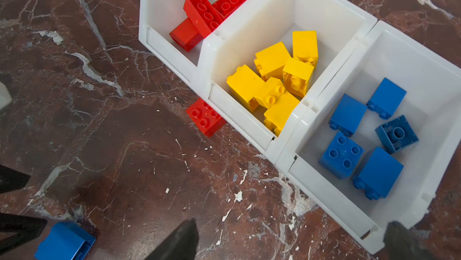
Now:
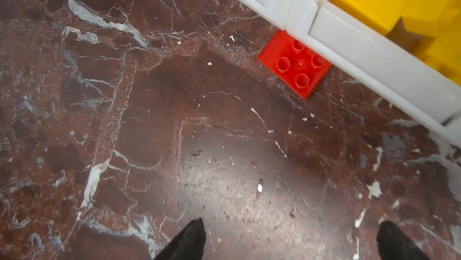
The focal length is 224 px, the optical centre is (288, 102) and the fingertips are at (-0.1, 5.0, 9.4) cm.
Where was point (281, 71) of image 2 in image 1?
[194, 117]
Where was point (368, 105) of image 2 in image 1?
[244, 144]
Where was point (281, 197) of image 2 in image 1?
[179, 197]
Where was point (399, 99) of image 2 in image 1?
[247, 136]
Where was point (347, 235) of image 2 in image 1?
[216, 227]
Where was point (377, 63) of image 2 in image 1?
[238, 117]
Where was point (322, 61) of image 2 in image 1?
[216, 114]
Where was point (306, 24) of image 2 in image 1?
[207, 93]
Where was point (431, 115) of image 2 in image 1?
[261, 146]
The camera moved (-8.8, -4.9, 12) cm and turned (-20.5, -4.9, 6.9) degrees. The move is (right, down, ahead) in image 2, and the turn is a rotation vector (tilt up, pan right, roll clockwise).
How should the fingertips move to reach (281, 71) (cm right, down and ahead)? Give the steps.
Match in image 1: (194, 117)
Lens distortion: small
Without the rotation = (194, 117) rotated by (20.5, 4.9, -6.9) degrees = (211, 46)
Parallax in x = 211 - 281 = -70 px
Pixels from centre = 211 - 288 = -77 px
Depth = (focal length * move right - pixels from centre * move ahead) / parallax = (224 * (-8.8) - (-77) * 12) / (-70) = (-1971.2 - (-924)) / (-70) = -1047.2 / (-70) = 15.0 cm
Right of the camera = (x - centre x) * depth / focal length = (281 - 288) * 15.0 / 224 = -0.5 cm
Down from the camera = (y - centre y) * depth / focal length = (71 - 102) * 15.0 / 224 = -2.1 cm
Offset = (right, down, depth) - fingertips = (-0.5, -2.1, 15.0) - (-0.1, 5.0, 9.4) = (-0.4, -7.1, 5.6) cm
Between the fingers? no
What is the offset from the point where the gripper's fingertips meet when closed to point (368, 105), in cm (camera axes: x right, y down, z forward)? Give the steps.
Match in image 1: (244, 144)
Lens distortion: small
Without the rotation = (244, 144) rotated by (20.5, 4.9, -6.9) degrees = (264, 67)
Parallax in x = 264 - 368 = -104 px
Pixels from centre = 264 - 288 = -24 px
Depth = (focal length * move right - pixels from centre * move ahead) / parallax = (224 * (-8.8) - (-24) * 12) / (-104) = (-1971.2 - (-288)) / (-104) = -1683.2 / (-104) = 16.2 cm
Right of the camera = (x - centre x) * depth / focal length = (368 - 288) * 16.2 / 224 = 5.8 cm
Down from the camera = (y - centre y) * depth / focal length = (105 - 102) * 16.2 / 224 = 0.2 cm
Offset = (right, down, depth) - fingertips = (5.8, 0.2, 16.2) - (-0.1, 5.0, 9.4) = (5.9, -4.8, 6.8) cm
Between the fingers? no
